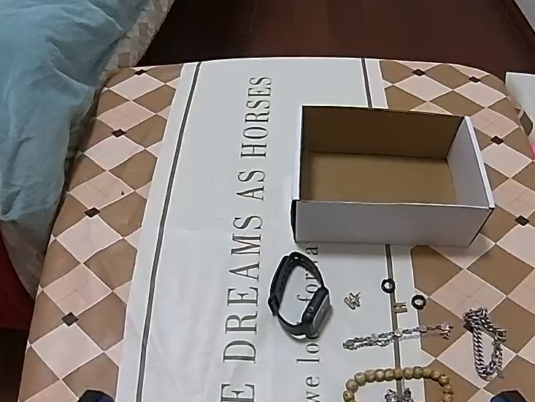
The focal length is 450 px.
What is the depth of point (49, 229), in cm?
44.9
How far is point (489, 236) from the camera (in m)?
0.442
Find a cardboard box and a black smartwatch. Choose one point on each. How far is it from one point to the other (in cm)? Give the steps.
Cardboard box: at (378, 176), depth ≈ 47.3 cm
Black smartwatch: at (309, 325), depth ≈ 36.8 cm
Offset across the image ≈ 16.4 cm
Depth offset = 47.3 − 36.8 = 10.5 cm
Total distance = √(offset across the image² + depth offset²) = √(16.4² + 10.5²) = 19.5 cm
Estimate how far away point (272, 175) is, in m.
0.474
